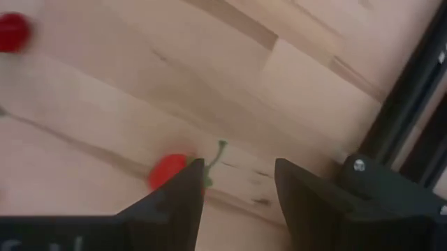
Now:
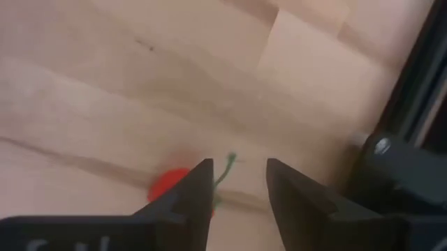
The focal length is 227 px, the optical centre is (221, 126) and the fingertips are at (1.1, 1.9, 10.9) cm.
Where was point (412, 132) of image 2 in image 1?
[388, 158]
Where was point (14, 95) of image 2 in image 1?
[46, 88]
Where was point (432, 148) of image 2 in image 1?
[406, 173]
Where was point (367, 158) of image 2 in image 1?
[346, 173]
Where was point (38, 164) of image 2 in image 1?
[57, 148]
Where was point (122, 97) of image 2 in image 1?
[134, 98]
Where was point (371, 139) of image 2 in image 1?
[351, 158]
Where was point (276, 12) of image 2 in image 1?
[274, 39]
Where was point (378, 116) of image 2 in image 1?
[360, 141]
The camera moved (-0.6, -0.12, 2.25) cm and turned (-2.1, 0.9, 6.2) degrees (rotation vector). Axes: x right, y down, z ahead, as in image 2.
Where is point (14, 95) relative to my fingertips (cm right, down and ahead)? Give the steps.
Match in image 1: (46, 88)
Lens distortion: small
Without the rotation = (46, 88) rotated by (2.1, -0.9, -6.2) degrees = (36, 99)
Shift in x = 36 - 14 = 22 px
Pixels from centre = 36 - 221 = -185 px
Depth = (focal length · move right - pixels from centre · move ahead) / shift = (227 · (-0.6) - (-185) · 2.25) / 22 = (-136.2 - (-416.25)) / 22 = 280.05 / 22 = 12.7 cm
Right of the camera = (x - centre x) · depth / focal length = (14 - 221) · 12.7 / 227 = -11.6 cm
Down from the camera = (y - centre y) · depth / focal length = (95 - 126) · 12.7 / 227 = -1.7 cm
From the fingertips = (right, down, depth) - fingertips = (-11.6, -1.7, 12.7) - (1.1, 1.9, 10.9) = (-12.7, -3.6, 1.8) cm
Between the fingers? no
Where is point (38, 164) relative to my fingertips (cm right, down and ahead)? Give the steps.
Match in image 1: (57, 148)
Lens distortion: small
Without the rotation = (57, 148) rotated by (2.1, -0.9, -6.2) degrees = (55, 158)
Shift in x = 55 - 38 = 17 px
Pixels from centre = 55 - 221 = -166 px
Depth = (focal length · move right - pixels from centre · move ahead) / shift = (227 · (-0.6) - (-166) · 2.25) / 17 = (-136.2 - (-373.5)) / 17 = 237.3 / 17 = 14.0 cm
Right of the camera = (x - centre x) · depth / focal length = (38 - 221) · 14.0 / 227 = -11.3 cm
Down from the camera = (y - centre y) · depth / focal length = (164 - 126) · 14.0 / 227 = 2.3 cm
From the fingertips = (right, down, depth) - fingertips = (-11.3, 2.3, 14.0) - (1.1, 1.9, 10.9) = (-12.4, 0.4, 3.1) cm
Between the fingers? no
